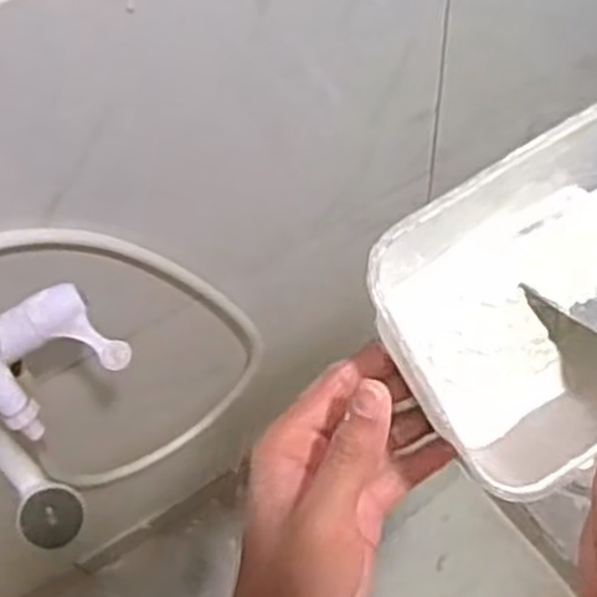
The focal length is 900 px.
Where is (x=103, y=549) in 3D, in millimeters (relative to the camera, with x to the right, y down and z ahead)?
(-290, 375, 1389)

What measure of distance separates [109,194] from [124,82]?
0.362ft

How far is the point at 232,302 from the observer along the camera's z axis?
94.9 centimetres

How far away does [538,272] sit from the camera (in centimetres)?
41.1

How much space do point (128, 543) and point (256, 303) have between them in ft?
1.939

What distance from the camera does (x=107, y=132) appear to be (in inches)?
26.65

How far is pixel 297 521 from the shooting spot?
0.362 meters

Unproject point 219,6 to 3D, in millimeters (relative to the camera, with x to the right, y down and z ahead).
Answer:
(-56, -208, 643)

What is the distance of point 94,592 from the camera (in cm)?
140.7

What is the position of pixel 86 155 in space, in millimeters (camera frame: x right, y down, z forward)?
(-158, -107, 684)

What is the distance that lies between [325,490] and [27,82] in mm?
384

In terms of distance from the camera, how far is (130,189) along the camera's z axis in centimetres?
73.7

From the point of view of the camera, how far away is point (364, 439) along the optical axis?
353 millimetres

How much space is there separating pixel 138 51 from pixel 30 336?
0.227m

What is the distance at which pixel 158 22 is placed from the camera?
2.035 ft

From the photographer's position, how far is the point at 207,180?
78.8 cm

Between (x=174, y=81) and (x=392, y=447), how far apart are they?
14.35 inches

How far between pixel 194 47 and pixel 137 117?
0.224ft
